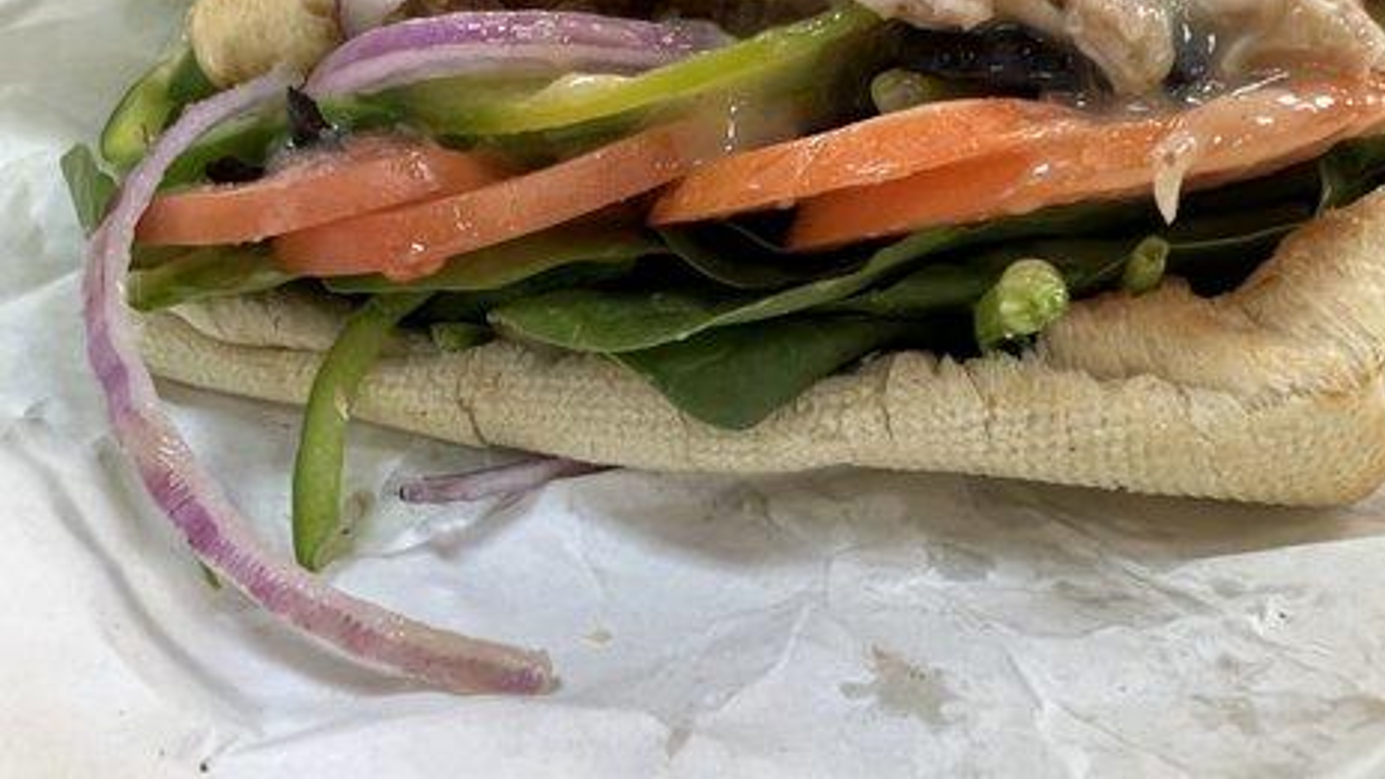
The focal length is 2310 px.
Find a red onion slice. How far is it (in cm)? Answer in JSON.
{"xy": [204, 490], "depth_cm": 27.1}
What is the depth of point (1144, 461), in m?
0.251
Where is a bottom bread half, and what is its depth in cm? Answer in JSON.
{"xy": [1025, 413], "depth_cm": 25.5}
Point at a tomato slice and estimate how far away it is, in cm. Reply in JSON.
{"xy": [1123, 156], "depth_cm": 24.0}
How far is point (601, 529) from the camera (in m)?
0.273
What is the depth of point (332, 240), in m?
0.284
